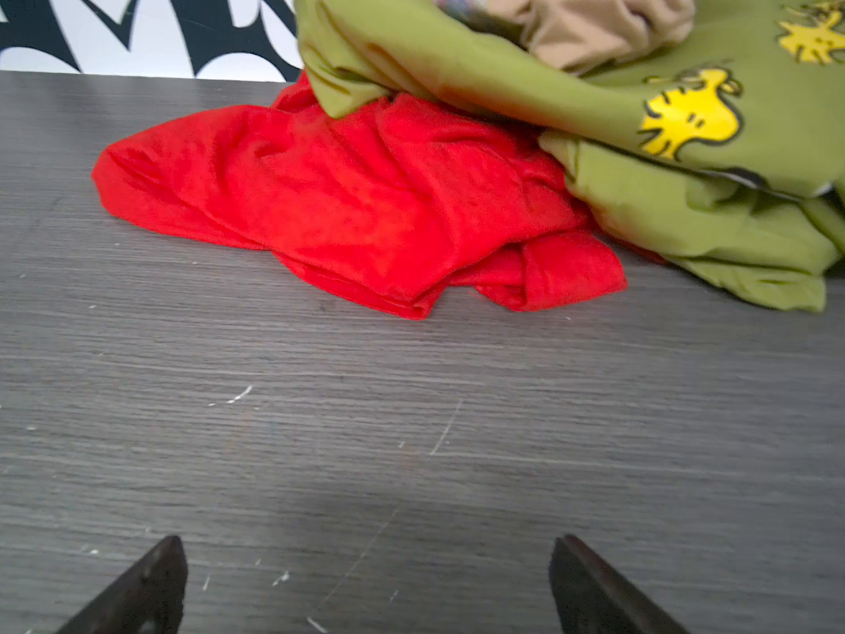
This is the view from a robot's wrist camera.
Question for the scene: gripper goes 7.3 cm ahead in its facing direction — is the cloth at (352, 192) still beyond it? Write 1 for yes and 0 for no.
1
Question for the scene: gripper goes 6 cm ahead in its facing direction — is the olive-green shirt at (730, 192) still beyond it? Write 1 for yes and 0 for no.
1
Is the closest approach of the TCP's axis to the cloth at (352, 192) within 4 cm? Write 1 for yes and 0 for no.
0
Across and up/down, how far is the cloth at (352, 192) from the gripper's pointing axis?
0.9 cm left and 6.2 cm up
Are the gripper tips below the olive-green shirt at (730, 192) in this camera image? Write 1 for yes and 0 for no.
1
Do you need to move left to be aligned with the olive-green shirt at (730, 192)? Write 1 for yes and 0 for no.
0
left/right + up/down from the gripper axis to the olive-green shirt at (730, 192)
15.7 cm right and 6.8 cm up
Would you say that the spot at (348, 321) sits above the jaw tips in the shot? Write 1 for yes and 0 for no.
1
